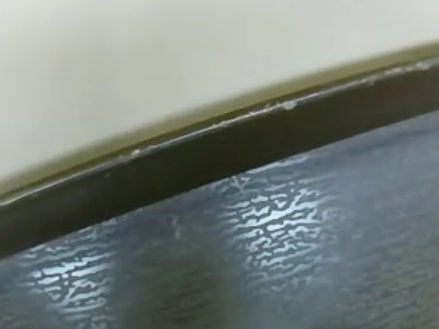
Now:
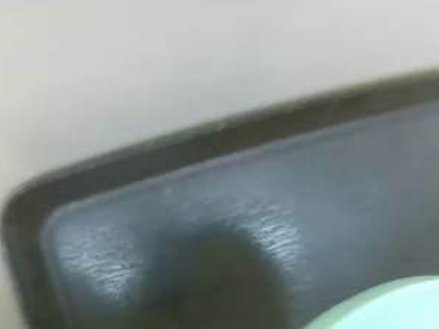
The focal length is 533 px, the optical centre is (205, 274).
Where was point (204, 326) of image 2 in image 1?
out of view
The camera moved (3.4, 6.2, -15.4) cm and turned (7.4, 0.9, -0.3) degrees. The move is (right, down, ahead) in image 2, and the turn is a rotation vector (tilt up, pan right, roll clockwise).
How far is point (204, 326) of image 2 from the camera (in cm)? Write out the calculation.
Match in image 1: out of view, so can't triangulate
Estimated depth: about 34.5 cm
